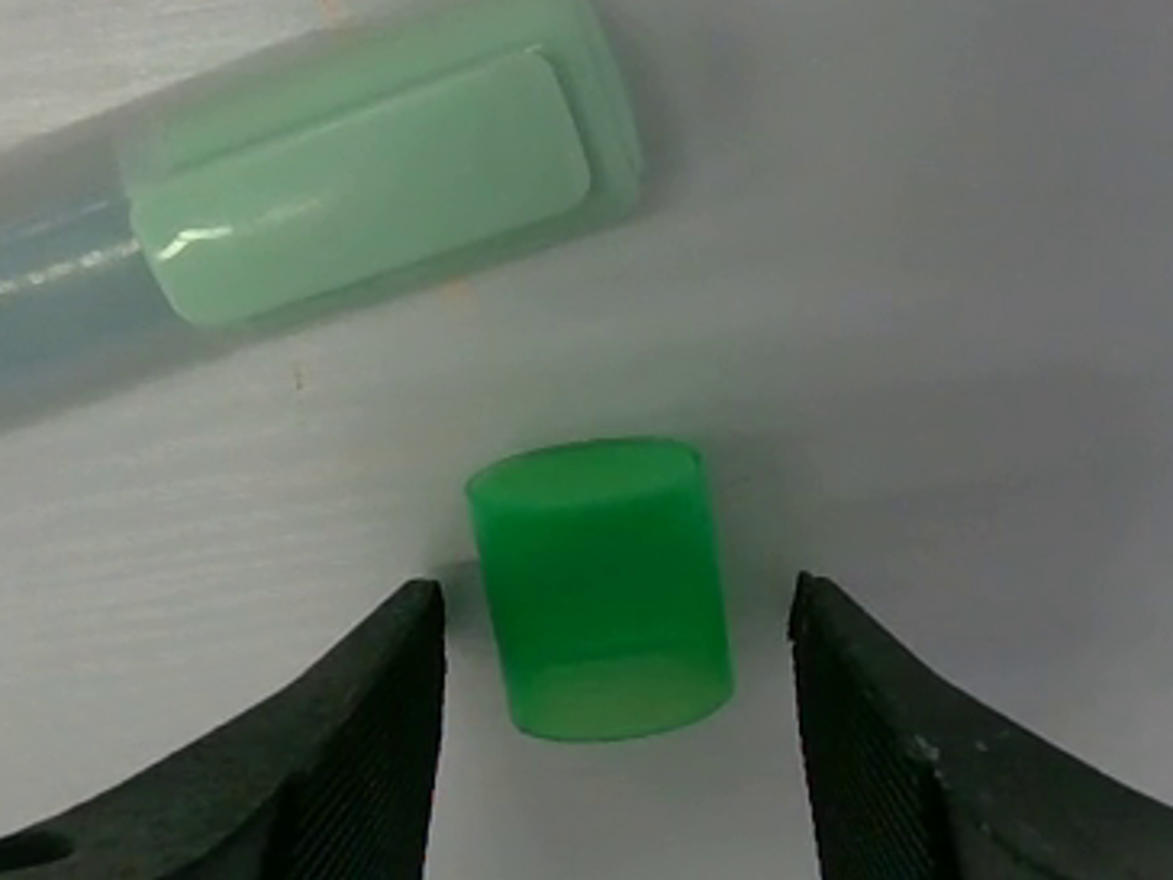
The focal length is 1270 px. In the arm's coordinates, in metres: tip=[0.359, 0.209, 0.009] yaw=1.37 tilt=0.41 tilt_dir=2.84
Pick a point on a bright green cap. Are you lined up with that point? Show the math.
Bright green cap: pixel (594, 530)
Going straight down, the gripper lands at: (612, 620)
Error right in the picture ≈ -0.002 m
Error up in the picture ≈ 0.018 m
Picture right, in the arm's axes = (cos(yaw), sin(yaw)) = (cos(1.37), sin(1.37)) = (0.199, 0.980)
Picture up, in the arm's axes = (-sin(yaw), cos(yaw)) = (-0.980, 0.199)
Move = error right × picture right + error up × picture up = -0.002 × (0.199, 0.980) + 0.018 × (-0.980, 0.199) = (-0.018, 0.002) m
New position = tip + move = (0.359, 0.209) + (-0.018, 0.002) = (0.341, 0.211) m
Length of the move = √((-0.018)² + 0.002²) = 0.018 m
Lined up (within 0.02 m)? 0.018 < 0.02, so yes
